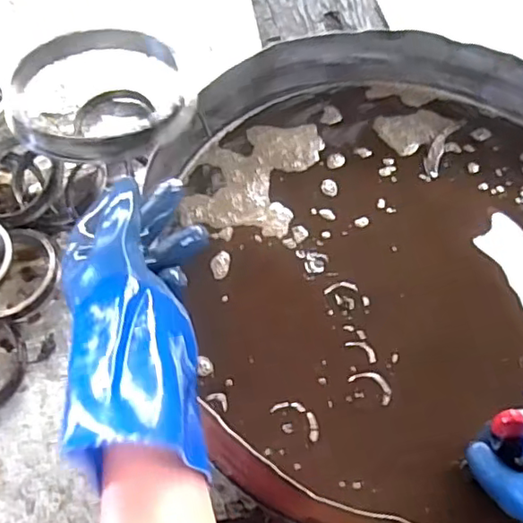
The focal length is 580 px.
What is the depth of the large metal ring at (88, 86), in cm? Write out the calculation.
Edge pixels: (3, 94), (196, 94)
True size ~ 18.6 cm
Size in pixels = 196 - 3 = 193 px
Depth = focal length * true size / size in pixels = 580 * 18.6 / 193 = 55.9 cm
